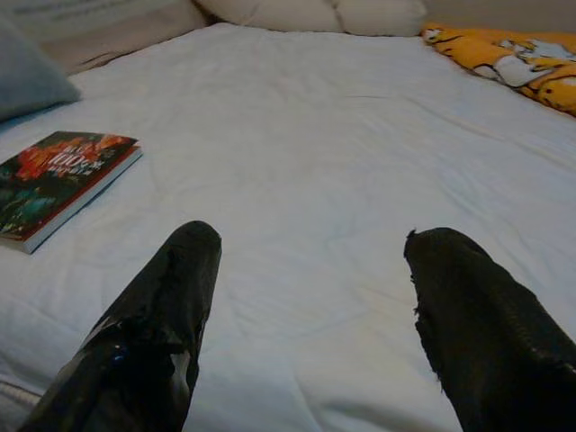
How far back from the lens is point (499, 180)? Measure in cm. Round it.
48 cm

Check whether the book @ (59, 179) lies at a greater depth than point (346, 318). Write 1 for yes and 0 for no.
1

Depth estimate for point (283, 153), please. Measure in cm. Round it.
52 cm

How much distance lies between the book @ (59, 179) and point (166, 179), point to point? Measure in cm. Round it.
12 cm

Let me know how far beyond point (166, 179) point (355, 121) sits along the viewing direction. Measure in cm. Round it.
16 cm

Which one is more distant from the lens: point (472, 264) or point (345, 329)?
point (345, 329)

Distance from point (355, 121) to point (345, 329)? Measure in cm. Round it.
41 cm

